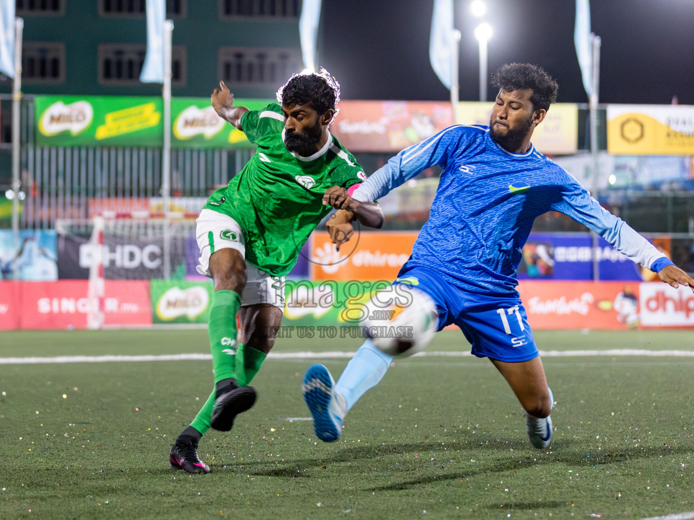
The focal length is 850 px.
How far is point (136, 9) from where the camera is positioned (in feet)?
120

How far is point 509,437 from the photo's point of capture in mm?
5680

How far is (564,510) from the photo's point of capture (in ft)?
12.0

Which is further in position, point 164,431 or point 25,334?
point 25,334

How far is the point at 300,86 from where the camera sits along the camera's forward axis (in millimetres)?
4540

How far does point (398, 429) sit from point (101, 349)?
8425 mm

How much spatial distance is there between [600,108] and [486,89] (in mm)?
10657

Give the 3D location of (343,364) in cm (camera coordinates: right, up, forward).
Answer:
(-5, -132, 1077)

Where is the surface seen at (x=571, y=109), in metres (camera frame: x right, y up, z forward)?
(5.67, 3.79, 21.65)

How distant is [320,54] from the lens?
35.4 meters

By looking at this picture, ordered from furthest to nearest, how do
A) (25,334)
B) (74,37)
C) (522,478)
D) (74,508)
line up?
(74,37)
(25,334)
(522,478)
(74,508)

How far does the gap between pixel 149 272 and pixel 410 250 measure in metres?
6.05

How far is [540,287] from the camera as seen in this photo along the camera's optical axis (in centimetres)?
1907

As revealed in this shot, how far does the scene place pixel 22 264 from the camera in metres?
19.3

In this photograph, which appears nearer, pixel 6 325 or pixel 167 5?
pixel 6 325

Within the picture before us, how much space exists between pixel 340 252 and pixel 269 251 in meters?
14.8

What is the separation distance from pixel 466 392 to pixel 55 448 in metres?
4.19

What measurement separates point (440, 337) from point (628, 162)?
10537 mm

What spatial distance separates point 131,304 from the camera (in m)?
18.4

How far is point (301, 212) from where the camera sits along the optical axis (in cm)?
488

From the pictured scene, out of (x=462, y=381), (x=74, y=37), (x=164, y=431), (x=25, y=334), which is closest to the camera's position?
(x=164, y=431)

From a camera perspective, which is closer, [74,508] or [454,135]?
[74,508]

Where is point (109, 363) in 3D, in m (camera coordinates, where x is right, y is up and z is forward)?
(-3.06, -1.34, 10.93)
